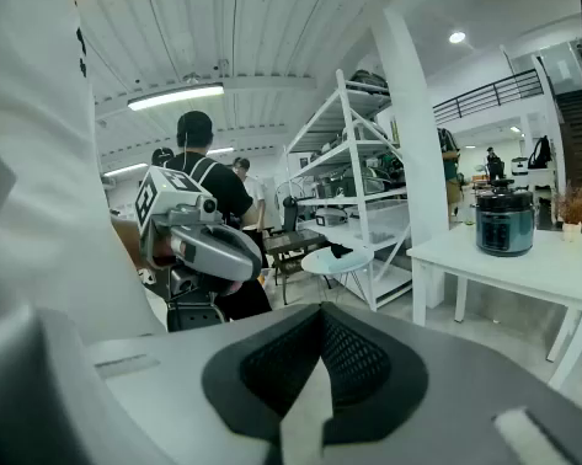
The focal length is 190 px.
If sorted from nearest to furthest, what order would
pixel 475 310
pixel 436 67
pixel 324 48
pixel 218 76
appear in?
pixel 475 310 → pixel 324 48 → pixel 218 76 → pixel 436 67

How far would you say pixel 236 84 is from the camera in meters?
2.147

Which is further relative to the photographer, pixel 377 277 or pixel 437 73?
pixel 437 73

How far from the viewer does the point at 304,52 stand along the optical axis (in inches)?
67.79

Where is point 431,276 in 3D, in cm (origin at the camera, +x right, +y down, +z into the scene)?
(112.2, 38.4, 124.2)

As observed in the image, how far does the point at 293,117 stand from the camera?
376.8 cm

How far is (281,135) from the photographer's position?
173.16 inches

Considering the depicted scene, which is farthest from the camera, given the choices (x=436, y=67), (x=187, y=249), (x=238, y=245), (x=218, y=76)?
(x=436, y=67)

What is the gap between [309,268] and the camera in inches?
45.02

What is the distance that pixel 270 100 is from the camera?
295.3 centimetres

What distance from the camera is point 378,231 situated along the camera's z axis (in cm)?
146.6

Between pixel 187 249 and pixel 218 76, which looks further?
pixel 218 76

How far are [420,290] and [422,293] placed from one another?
24 mm

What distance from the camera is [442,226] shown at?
3.916ft

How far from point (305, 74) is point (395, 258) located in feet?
9.495

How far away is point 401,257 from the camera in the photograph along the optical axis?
1.831 metres

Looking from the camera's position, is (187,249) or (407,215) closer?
(187,249)

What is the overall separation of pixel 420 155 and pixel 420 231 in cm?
61.6

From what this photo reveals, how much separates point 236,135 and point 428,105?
4.214 meters

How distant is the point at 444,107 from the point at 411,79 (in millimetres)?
6716

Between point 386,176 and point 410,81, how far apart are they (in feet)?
2.661

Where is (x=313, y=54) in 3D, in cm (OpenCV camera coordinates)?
(19.1, -227.5, 177.8)

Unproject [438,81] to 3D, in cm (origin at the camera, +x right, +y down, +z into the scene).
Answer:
(517.3, -549.4, 413.8)
